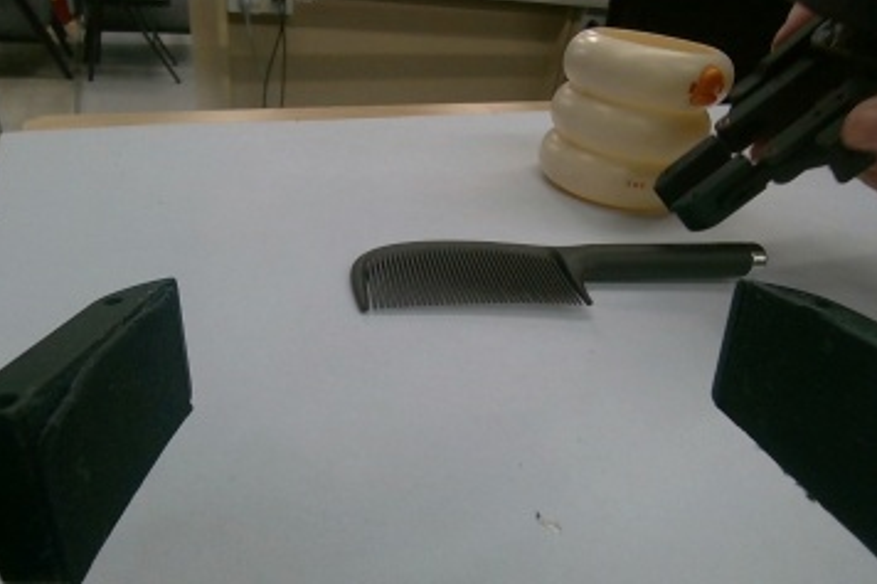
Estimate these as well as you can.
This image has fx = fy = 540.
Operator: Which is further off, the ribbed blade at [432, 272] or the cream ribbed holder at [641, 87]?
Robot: cream ribbed holder
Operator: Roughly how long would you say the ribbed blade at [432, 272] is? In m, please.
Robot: 0.107
